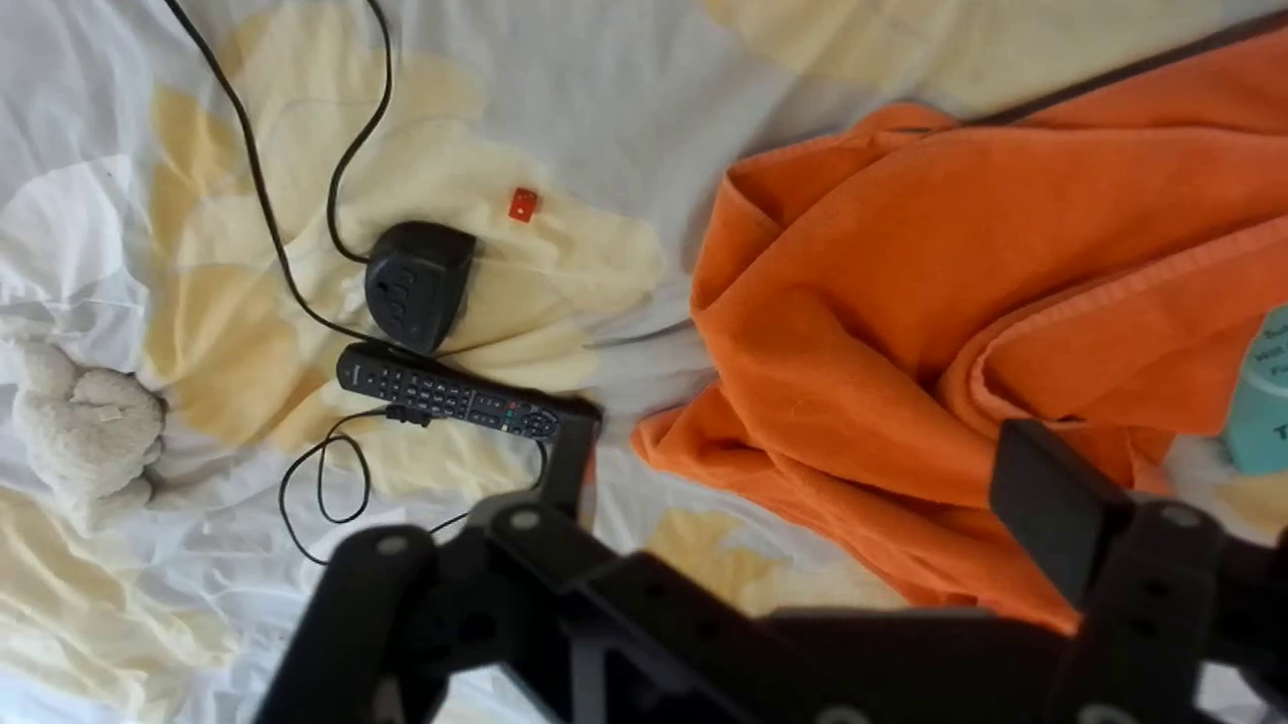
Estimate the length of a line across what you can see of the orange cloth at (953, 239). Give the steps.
Real size ~ 33.4 cm
Endpoints: (781, 149), (1233, 386)
Size in the image = sqrt((1233 - 781)**2 + (386 - 149)**2) = 510 px
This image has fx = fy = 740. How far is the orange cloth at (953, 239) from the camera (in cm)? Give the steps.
Distance = focal length * real size / size in the image = 740 * 33.4 / 510 = 48.5 cm
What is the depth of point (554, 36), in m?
0.44
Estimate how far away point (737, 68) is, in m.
0.44
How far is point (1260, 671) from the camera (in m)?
0.11
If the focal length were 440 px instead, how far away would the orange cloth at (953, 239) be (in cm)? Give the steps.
Distance = focal length * real size / size in the image = 440 * 33.4 / 510 = 28.8 cm
